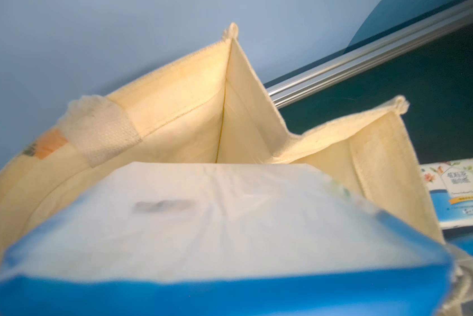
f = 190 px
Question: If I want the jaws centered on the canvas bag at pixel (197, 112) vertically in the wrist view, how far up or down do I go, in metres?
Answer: up by 0.059 m

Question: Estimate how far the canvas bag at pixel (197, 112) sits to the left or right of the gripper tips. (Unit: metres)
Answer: left by 0.013 m

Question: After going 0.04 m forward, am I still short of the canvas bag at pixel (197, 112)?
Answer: yes

